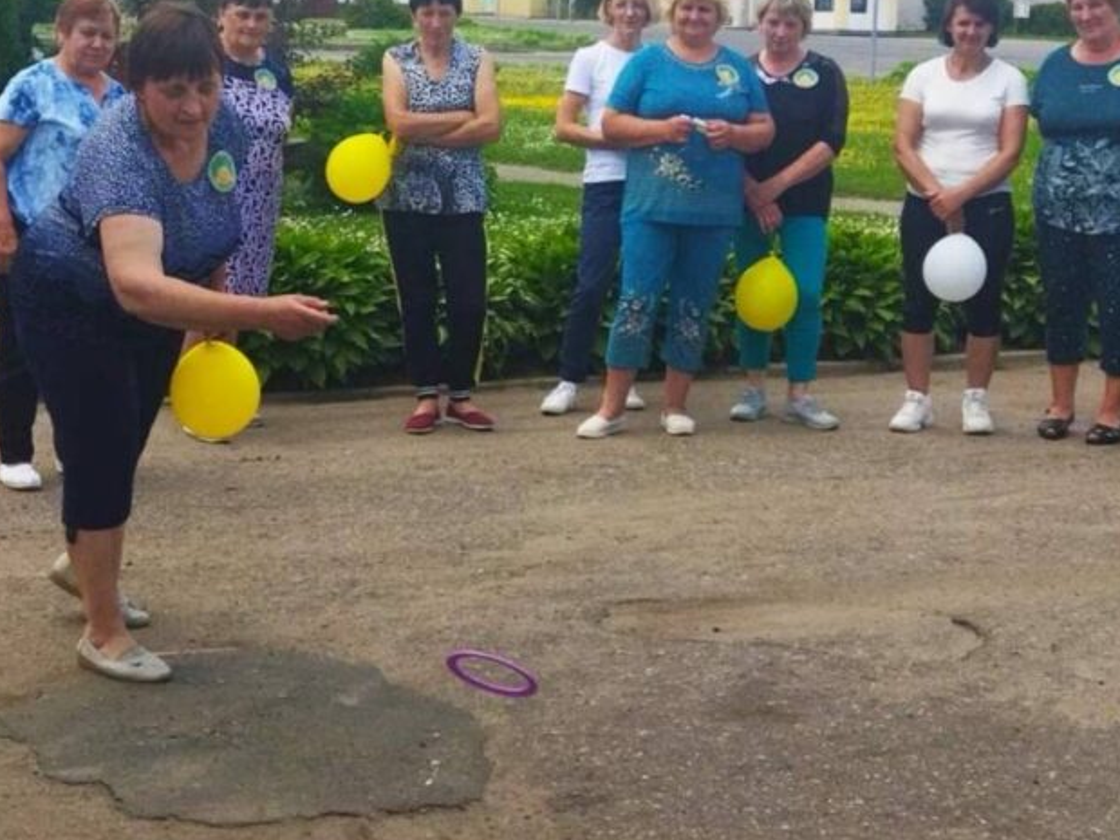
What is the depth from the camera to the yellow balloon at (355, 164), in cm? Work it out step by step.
Edges: (359, 133), (359, 205)
Actual size across the view: about 28.9 cm
Apparent size = 205 - 133 = 72 px
Focal length: about 2190 px
Depth = focal length * actual size / apparent size = 2190 * 28.9 / 72 = 879.0 cm
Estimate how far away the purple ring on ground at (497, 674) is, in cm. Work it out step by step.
Edges: (445, 657), (538, 690)
Actual size across the view: about 26.9 cm
Apparent size = sqrt((538 - 445)^2 + (690 - 657)^2) = 99 px
Depth = focal length * actual size / apparent size = 2190 * 26.9 / 99 = 595.1 cm
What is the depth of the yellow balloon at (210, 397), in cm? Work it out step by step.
Edges: (214, 340), (214, 443)
Actual size across the view: about 28.4 cm
Apparent size = 443 - 340 = 103 px
Depth = focal length * actual size / apparent size = 2190 * 28.4 / 103 = 603.8 cm
